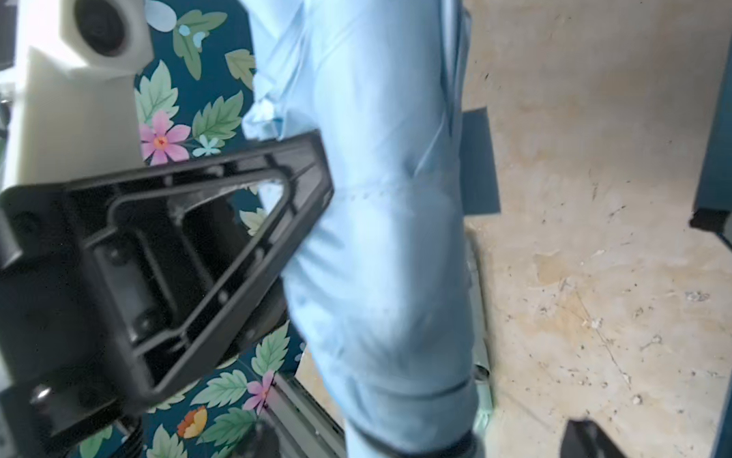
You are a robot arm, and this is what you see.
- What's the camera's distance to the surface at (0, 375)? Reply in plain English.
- The picture puts the surface at (0, 375) at a depth of 12.1 centimetres.
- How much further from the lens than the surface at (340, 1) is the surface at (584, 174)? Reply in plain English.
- The depth of the surface at (584, 174) minus the depth of the surface at (340, 1) comes out to 29.7 centimetres.
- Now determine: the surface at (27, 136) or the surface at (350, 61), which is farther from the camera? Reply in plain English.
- Of the surface at (27, 136) and the surface at (350, 61), the more distant from the viewpoint is the surface at (27, 136).
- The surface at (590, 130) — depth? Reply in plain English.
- The camera sees the surface at (590, 130) at a depth of 41.4 centimetres.
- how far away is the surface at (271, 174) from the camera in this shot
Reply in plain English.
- The distance between the lens and the surface at (271, 174) is 13.0 centimetres.
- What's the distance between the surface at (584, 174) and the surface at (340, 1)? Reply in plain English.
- The actual distance between the surface at (584, 174) and the surface at (340, 1) is close to 36.4 centimetres.
